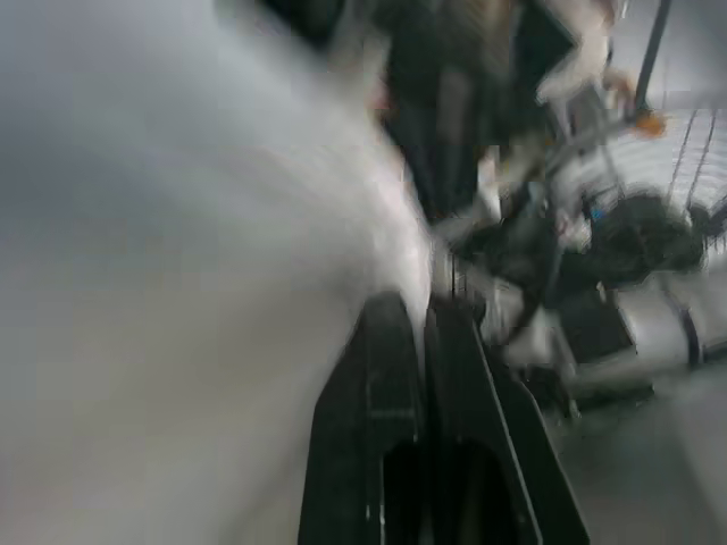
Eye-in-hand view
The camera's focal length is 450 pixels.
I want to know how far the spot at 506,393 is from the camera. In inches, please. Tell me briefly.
Looks like 2.6 inches.
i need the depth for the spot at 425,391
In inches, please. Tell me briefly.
Approximately 2.7 inches.
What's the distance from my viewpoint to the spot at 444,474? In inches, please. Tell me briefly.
About 2.5 inches.
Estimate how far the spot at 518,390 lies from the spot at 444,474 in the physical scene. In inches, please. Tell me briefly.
Somewhere around 0.6 inches.
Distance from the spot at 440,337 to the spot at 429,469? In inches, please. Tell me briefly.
Straight line: 0.8 inches.
